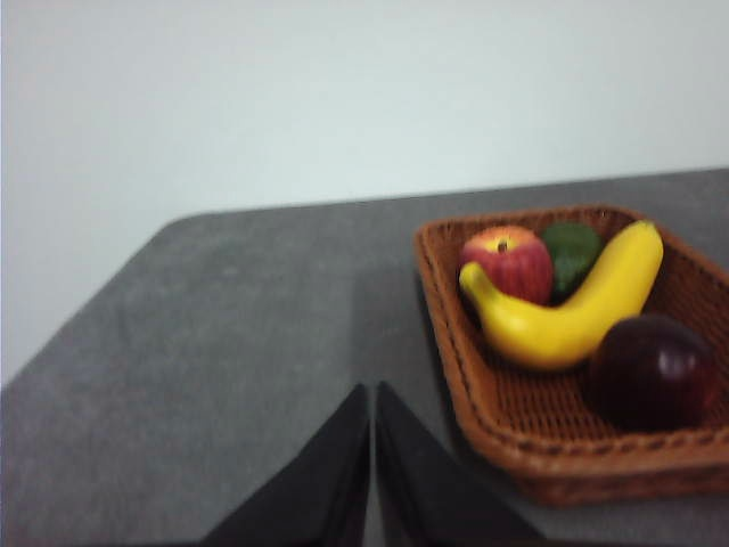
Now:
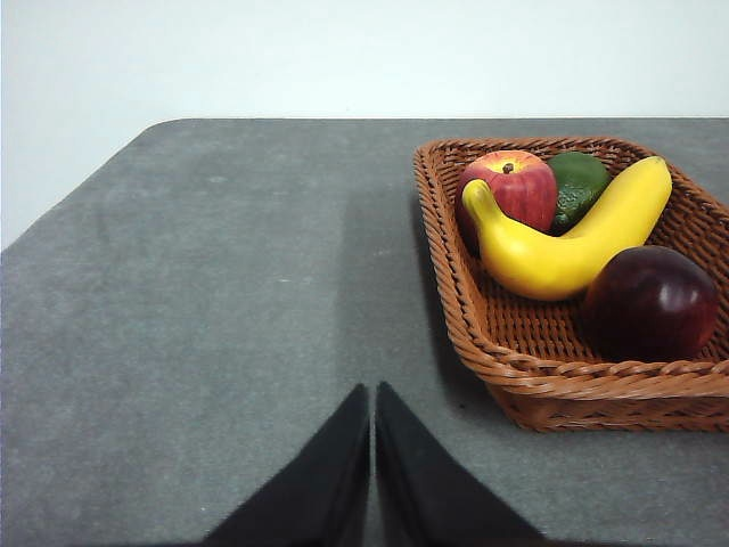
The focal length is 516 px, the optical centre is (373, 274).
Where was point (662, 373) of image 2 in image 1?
[666, 444]
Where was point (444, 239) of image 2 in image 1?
[447, 321]
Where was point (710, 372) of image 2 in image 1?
[712, 440]
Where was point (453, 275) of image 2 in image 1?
[458, 357]
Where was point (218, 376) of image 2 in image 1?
[238, 472]
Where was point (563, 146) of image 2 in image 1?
[555, 217]
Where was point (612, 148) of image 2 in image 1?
[602, 215]
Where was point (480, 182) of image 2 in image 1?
[475, 265]
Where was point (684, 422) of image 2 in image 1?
[700, 487]
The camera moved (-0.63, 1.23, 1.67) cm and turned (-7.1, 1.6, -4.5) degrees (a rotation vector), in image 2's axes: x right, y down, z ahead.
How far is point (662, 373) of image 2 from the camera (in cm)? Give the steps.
Same point in image 1: (666, 444)
Lens distortion: small
With the camera's turn undone = (666, 444) rotated by (7.1, -1.6, 4.5) degrees = (627, 394)
Shift in x = 627 - 662 = -35 px
Pixels from centre = 627 - 373 = 254 px
Depth = (focal length * move right - pixels from centre * move ahead) / shift = (516 * (-0.63) - 254 * 1.67) / (-35) = (-325.08 - 424.18) / (-35) = -749.26 / (-35) = 21.4 cm
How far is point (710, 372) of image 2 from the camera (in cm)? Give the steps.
Same point in image 1: (712, 440)
Lens distortion: small
With the camera's turn undone = (712, 440) rotated by (7.1, -1.6, 4.5) degrees = (670, 394)
Shift in x = 670 - 710 = -40 px
Pixels from centre = 670 - 373 = 297 px
Depth = (focal length * move right - pixels from centre * move ahead) / shift = (516 * (-0.63) - 297 * 1.67) / (-40) = (-325.08 - 495.99) / (-40) = -821.07 / (-40) = 20.5 cm
